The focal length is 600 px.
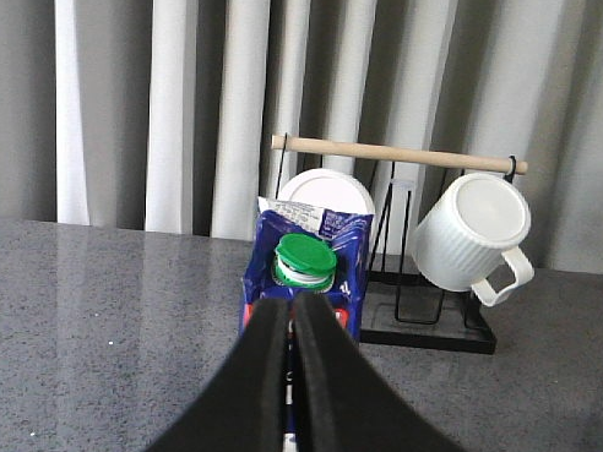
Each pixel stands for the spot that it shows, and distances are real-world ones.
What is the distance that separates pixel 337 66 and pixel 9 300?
1.362 feet

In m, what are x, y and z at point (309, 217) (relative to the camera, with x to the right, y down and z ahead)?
(0.004, -0.005, 0.324)

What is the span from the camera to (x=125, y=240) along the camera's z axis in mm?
716

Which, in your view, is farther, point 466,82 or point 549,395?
point 466,82

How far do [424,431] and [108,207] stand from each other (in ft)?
2.364

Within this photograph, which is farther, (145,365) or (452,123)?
(452,123)

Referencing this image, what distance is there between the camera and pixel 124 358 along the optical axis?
517mm

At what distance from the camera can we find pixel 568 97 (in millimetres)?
707

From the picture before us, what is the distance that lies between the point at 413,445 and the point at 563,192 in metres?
0.745

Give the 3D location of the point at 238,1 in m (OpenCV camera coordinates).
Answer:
(-0.068, -0.242, 0.641)

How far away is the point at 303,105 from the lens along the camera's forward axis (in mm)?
706

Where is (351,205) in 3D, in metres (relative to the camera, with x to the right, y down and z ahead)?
(0.041, -0.017, 0.496)

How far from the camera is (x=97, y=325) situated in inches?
21.90

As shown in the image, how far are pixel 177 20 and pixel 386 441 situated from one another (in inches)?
25.67

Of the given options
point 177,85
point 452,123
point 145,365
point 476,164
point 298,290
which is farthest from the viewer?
point 452,123

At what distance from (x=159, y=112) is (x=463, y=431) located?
464 mm

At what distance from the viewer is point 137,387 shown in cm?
48.5

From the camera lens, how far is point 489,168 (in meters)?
0.564

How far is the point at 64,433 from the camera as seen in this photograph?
0.435 meters

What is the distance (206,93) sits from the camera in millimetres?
708

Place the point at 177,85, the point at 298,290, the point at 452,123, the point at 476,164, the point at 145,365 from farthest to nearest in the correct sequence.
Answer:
the point at 452,123, the point at 177,85, the point at 476,164, the point at 145,365, the point at 298,290

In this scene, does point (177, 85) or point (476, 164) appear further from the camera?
point (177, 85)

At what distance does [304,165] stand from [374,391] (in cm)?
63.7
